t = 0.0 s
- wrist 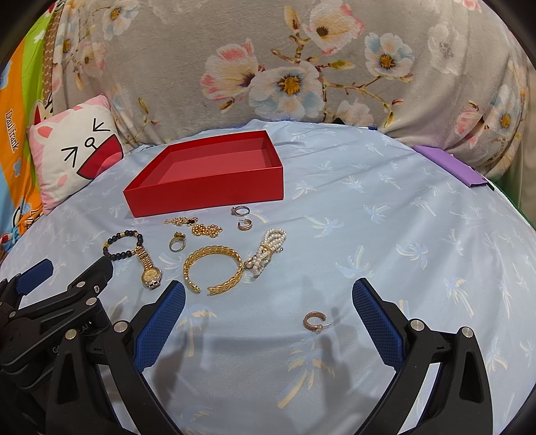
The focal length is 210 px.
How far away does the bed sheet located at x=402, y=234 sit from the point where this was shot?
Approximately 216 mm.

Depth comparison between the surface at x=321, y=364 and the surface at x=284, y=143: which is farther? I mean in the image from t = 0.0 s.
The surface at x=284, y=143.

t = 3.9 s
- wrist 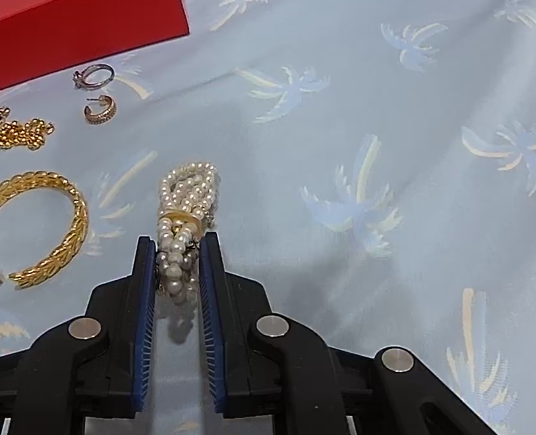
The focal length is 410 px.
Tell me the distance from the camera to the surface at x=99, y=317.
Approximately 79 mm.

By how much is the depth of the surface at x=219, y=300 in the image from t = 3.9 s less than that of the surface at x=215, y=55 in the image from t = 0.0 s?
332 mm.

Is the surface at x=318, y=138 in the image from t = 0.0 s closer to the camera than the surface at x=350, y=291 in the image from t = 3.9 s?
No.

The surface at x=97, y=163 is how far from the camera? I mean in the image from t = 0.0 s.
Approximately 458 mm.

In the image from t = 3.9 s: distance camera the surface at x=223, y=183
Approximately 165 mm.

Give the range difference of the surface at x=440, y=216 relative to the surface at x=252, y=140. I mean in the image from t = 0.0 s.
Approximately -216 mm.

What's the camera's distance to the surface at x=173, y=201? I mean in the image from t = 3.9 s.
Approximately 145 mm.

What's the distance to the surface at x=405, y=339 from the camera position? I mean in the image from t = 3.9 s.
Approximately 125 mm.

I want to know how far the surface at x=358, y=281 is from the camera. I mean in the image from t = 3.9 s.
Approximately 138 mm.

